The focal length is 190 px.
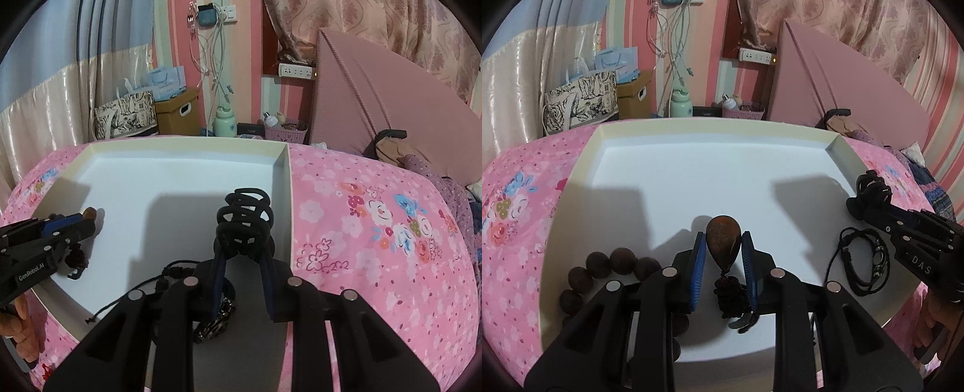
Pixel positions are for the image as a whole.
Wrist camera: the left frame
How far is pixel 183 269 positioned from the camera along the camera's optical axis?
0.432 feet

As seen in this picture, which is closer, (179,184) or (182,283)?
(182,283)

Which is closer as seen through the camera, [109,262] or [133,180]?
[109,262]

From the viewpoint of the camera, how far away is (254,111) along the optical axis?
32.77 inches

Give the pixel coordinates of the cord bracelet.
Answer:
[180, 271]

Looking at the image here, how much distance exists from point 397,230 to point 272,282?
16.0cm

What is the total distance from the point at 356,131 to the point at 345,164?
23.47 inches

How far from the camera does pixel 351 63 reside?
1.599 ft

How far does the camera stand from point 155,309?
0.202 feet

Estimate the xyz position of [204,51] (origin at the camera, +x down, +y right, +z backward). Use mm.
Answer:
(-673, -172, -644)

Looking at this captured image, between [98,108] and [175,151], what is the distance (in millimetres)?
539

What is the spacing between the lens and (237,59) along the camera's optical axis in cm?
65.5

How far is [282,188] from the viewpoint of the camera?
17.9cm

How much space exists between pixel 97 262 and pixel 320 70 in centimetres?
81.4

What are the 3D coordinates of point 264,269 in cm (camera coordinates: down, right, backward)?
(3.7, 1.2, -9.1)

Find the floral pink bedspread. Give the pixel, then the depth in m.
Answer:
(376, 230), 0.143 m

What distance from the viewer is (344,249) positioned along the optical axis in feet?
0.445

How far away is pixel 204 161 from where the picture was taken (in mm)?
230

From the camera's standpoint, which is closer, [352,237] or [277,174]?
[352,237]
